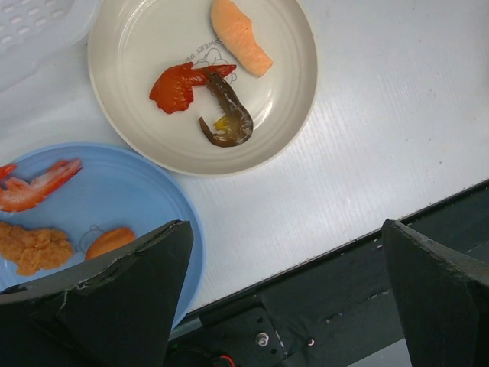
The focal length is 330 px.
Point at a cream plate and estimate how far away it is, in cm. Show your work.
Location: (152, 34)
Opposite edges: (94, 87), (315, 87)
Size in the image = 315 - 94 = 221 px
True size ≈ 19.4 cm
Distance = focal length * true size / size in the image = 330 * 19.4 / 221 = 29.0 cm
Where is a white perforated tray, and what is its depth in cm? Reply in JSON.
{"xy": [15, 30], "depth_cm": 28.1}
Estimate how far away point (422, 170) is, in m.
0.37
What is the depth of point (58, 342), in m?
0.07
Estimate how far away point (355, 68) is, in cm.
34.0
